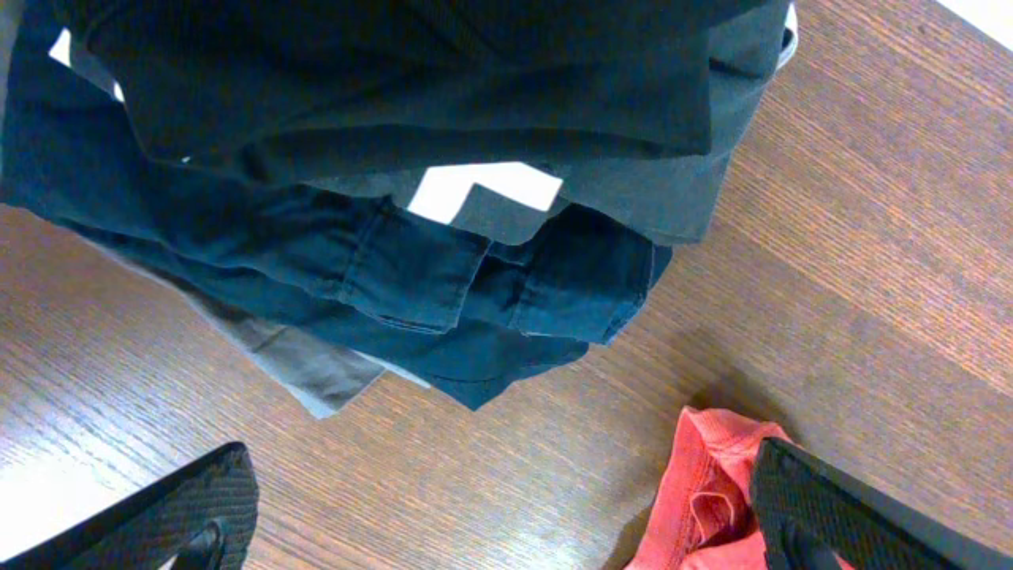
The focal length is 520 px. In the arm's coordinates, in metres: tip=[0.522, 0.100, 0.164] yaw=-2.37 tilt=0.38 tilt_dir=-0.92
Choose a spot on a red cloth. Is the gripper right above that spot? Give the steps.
Red cloth: at (701, 537)
Where the gripper would land: (493, 349)
Offset right in the image ≈ 0.105 m
Offset up in the image ≈ -0.104 m
Image right, in the arm's axes = (cos(yaw), sin(yaw)) = (cos(-2.37), sin(-2.37)) = (-0.717, -0.697)
Image up, in the arm's axes = (-sin(yaw), cos(yaw)) = (0.697, -0.717)
Move = offset right × image right + offset up × image up = 0.105 × (-0.717, -0.697) + (-0.104) × (0.697, -0.717) = (-0.148, 0.001) m
Goal = tip + move = (0.522, 0.100) + (-0.148, 0.001) = (0.374, 0.101) m
Distance to move = √((-0.148)² + 0.001²) = 0.148 m
Lined up (within 0.02 m)? 0.148 ≥ 0.02, so no
